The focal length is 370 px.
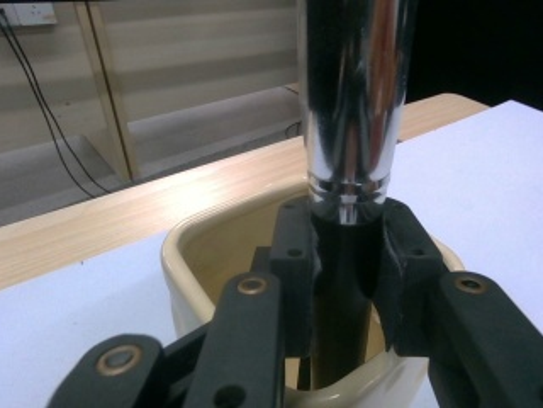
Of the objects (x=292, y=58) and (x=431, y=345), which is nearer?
(x=431, y=345)

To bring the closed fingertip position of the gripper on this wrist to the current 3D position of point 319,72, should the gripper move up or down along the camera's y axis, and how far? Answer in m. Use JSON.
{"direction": "up", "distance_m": 0.031}

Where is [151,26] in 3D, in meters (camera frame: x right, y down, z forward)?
(-0.394, -0.591, 1.263)

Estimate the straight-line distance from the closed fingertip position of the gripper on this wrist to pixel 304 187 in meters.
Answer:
0.04

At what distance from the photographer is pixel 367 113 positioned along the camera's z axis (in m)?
0.07

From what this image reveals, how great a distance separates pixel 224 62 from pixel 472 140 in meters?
1.25

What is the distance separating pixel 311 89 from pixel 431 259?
4.2 cm

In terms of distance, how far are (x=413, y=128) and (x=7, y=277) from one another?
461 mm

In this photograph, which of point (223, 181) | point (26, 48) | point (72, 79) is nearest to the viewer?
point (223, 181)

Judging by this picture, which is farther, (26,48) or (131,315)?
(26,48)

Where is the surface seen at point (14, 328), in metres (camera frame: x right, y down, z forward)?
(-0.143, 0.070, 0.220)

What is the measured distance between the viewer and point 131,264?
0.854ft

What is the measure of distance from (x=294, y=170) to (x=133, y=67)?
3.642 ft

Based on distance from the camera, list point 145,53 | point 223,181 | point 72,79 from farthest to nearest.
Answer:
1. point 145,53
2. point 72,79
3. point 223,181

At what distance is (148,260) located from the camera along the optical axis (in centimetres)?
26.3

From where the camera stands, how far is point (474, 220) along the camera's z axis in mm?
305

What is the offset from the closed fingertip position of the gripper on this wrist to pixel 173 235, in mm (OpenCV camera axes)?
(-52, 3, 11)

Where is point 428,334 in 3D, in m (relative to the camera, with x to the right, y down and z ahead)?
(0.032, 0.027, 0.073)

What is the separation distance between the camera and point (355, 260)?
8.6 centimetres

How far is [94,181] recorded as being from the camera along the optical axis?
141.5 centimetres

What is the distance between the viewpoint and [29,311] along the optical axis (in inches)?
9.00

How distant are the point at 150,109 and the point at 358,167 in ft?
4.75

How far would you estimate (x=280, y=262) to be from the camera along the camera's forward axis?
2.97 inches

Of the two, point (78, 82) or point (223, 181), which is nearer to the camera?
point (223, 181)

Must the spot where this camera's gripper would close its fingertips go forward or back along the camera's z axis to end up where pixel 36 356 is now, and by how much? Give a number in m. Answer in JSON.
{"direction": "forward", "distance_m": 0.095}

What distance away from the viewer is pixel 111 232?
0.31m

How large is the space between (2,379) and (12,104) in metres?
1.15
